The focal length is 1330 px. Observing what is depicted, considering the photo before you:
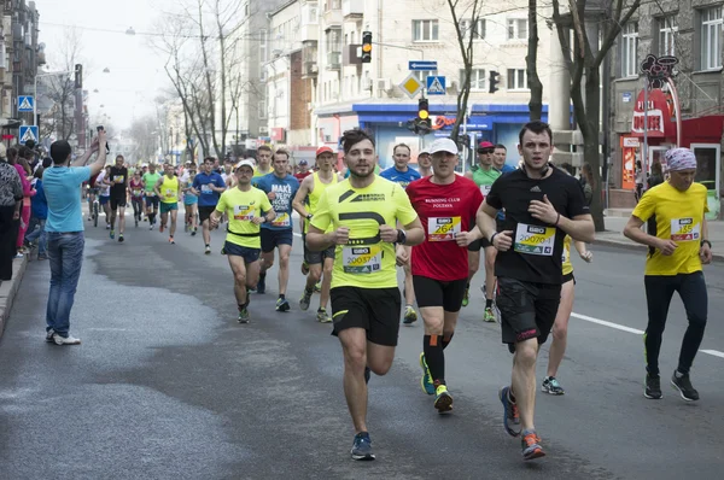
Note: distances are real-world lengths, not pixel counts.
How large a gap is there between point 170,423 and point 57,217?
4.26m

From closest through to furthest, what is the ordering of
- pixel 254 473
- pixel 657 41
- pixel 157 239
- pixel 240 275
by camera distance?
pixel 254 473 < pixel 240 275 < pixel 157 239 < pixel 657 41

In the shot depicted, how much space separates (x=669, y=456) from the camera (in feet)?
23.4

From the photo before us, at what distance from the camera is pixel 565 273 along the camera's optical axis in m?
9.34

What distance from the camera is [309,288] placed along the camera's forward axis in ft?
48.0

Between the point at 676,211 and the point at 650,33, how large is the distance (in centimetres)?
3224

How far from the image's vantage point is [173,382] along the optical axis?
9.77m

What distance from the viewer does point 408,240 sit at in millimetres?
7531

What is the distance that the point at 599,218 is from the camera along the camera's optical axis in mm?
31234

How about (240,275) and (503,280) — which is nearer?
(503,280)

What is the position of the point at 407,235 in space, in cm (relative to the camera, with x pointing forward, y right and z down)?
(756, 26, -2)

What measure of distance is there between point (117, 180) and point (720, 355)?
2032cm

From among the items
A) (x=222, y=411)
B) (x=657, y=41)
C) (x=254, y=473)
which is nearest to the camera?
(x=254, y=473)

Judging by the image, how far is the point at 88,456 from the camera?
718 cm

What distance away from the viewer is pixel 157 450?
734 centimetres

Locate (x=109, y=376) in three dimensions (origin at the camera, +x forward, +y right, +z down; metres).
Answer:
(10.06, -1.91, 1.03)

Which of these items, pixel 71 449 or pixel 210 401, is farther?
pixel 210 401

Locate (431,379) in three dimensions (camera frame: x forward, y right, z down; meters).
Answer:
(8.91, 0.46, 0.93)

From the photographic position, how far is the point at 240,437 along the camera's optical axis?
7719 mm

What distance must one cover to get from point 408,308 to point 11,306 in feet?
15.9

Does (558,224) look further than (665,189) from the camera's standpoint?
No

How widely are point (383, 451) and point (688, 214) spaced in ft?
9.79

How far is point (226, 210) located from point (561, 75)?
36.3 metres
